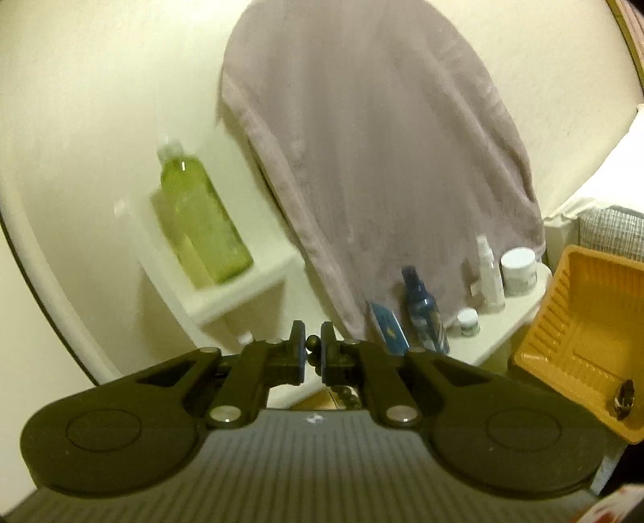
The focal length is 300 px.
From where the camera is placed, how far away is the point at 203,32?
0.301 metres

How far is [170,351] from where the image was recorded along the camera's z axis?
1.250 feet

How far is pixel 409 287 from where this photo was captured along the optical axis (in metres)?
0.369

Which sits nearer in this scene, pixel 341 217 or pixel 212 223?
pixel 212 223

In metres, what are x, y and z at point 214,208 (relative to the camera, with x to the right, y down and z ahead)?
(-0.099, -0.046, 0.285)

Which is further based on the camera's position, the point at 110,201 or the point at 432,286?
the point at 432,286

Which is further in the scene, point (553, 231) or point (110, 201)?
point (553, 231)

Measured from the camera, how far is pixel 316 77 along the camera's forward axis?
31.9 centimetres

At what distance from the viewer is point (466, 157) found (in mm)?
385

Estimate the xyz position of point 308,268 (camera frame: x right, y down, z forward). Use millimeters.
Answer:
(-8, 16, 371)

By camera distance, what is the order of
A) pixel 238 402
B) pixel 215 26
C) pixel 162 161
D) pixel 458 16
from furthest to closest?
pixel 458 16 → pixel 215 26 → pixel 162 161 → pixel 238 402

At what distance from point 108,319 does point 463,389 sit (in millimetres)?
443

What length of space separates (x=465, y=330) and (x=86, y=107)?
2.071ft

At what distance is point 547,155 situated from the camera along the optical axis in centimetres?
49.9

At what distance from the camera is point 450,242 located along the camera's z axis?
1.321 feet

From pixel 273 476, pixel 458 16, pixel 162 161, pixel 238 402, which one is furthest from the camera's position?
pixel 458 16

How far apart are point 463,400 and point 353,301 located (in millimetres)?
319

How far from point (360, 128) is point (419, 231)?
0.511 feet

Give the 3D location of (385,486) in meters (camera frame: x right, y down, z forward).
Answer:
(0.012, 0.039, 0.038)

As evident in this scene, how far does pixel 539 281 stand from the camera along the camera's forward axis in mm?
400

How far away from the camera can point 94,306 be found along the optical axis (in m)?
0.343

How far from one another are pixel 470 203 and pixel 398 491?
44.0 centimetres

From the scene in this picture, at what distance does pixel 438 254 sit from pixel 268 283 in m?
0.255
